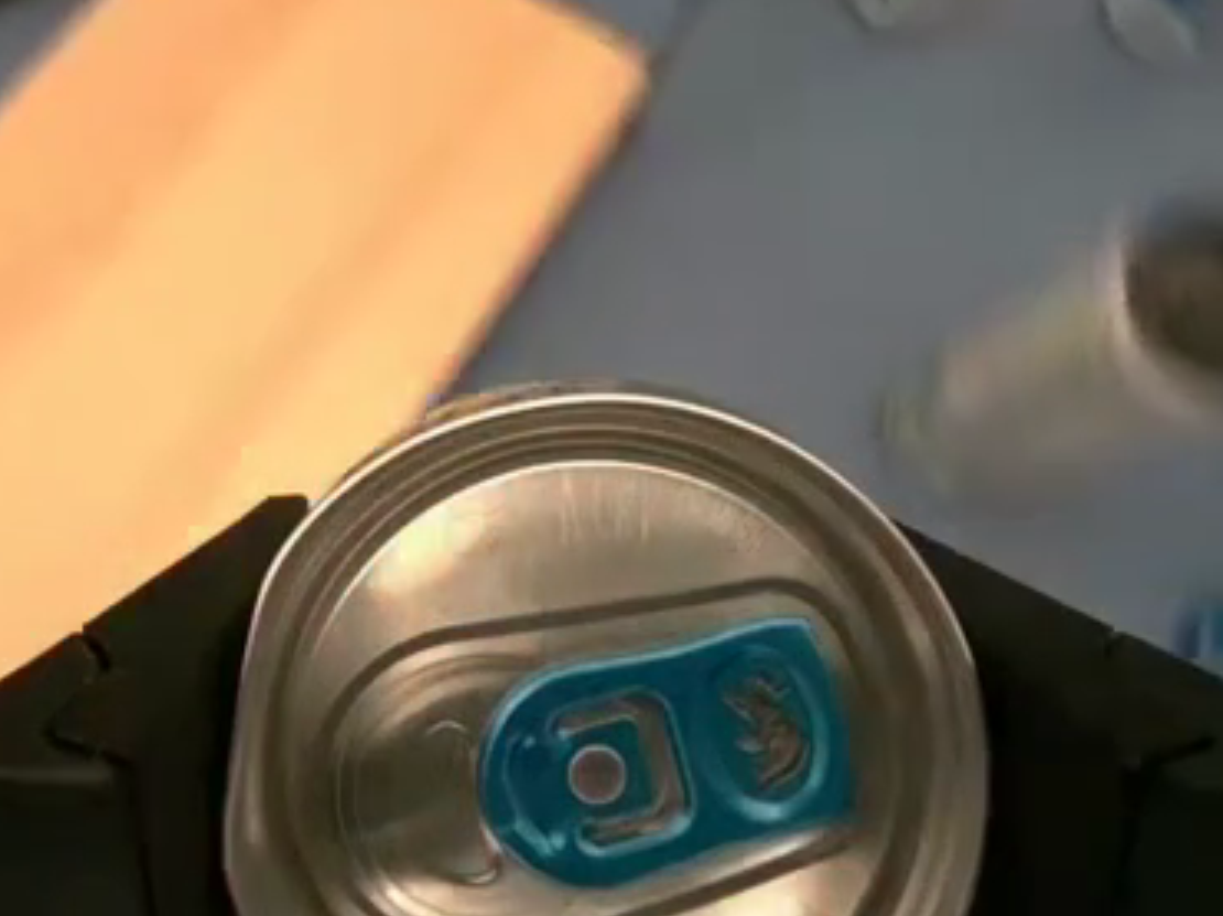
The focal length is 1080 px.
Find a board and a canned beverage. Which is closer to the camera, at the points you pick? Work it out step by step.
Board: pixel (176, 292), depth ≈ 37.2 cm
Canned beverage: pixel (609, 732), depth ≈ 8.3 cm
Compare the depths: 8.3 < 37.2
Closer: canned beverage
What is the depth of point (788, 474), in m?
0.090
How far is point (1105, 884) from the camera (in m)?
0.062
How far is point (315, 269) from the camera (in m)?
0.381
